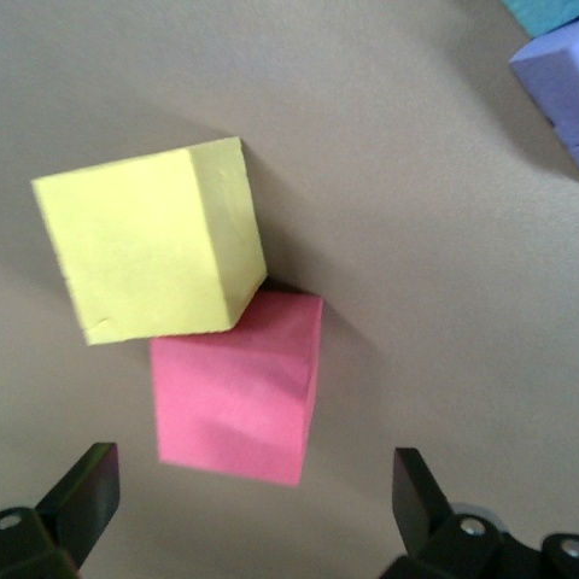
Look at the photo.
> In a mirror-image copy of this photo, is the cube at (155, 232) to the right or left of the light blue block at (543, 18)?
right
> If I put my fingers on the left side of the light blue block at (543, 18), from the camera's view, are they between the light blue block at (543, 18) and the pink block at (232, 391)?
yes
